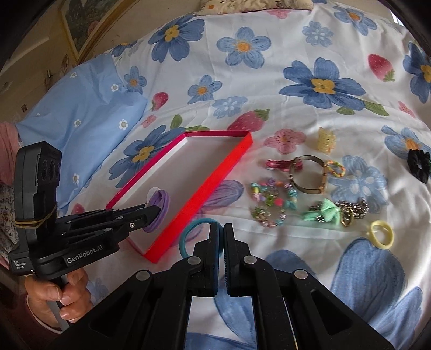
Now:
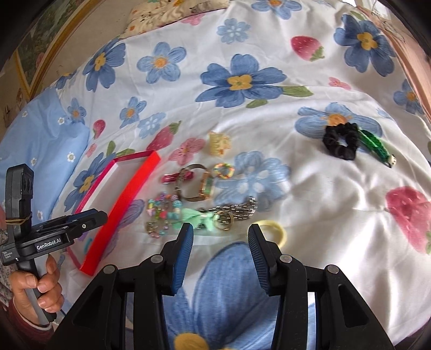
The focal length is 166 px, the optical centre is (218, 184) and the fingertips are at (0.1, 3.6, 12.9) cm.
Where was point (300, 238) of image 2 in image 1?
[400, 240]
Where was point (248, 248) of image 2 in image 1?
[370, 244]
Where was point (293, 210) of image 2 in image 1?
[394, 215]
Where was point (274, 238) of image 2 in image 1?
[385, 238]
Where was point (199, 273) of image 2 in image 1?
[335, 267]
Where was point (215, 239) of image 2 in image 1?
[340, 234]
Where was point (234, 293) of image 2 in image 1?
[361, 286]
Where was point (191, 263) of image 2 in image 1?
[324, 256]
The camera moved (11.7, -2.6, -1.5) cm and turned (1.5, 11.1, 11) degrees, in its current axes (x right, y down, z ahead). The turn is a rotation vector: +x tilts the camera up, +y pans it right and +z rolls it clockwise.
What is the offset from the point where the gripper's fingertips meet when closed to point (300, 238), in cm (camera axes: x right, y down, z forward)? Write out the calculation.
In image 1: (400, 240)
Lens distortion: too large to triangulate
Estimated depth ≈ 14.5 cm
Right of the camera ≈ 8.2 cm
Down from the camera ≈ 5.4 cm
From the fingertips = (right, down, depth) − fingertips = (8.2, 5.4, 14.5) − (0.1, 3.6, 12.9) = (8.1, 1.8, 1.6) cm
Would the fingertips close on that exact spot? no
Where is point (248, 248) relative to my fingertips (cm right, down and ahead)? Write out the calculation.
In image 1: (370, 244)
Lens distortion: too large to triangulate
Estimated depth ≈ 15.6 cm
Right of the camera ≈ 3.0 cm
Down from the camera ≈ 6.4 cm
From the fingertips = (right, down, depth) − fingertips = (3.0, 6.4, 15.6) − (0.1, 3.6, 12.9) = (2.9, 2.8, 2.7) cm
Would the fingertips close on that exact spot? no
